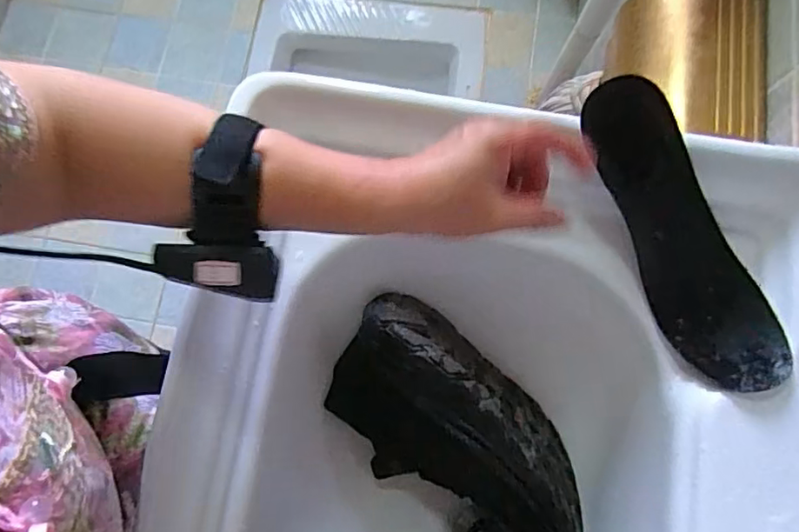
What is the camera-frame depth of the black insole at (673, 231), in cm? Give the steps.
Opposite edges: (597, 85), (753, 392)
Actual size across the view ≈ 24.2 cm
Apparent size = √((753 − 597)² + (392 − 85)²) = 344 px
Focal length ≈ 560 px
Depth = focal length × actual size ÷ apparent size = 560 × 24.2 ÷ 344 = 39.4 cm
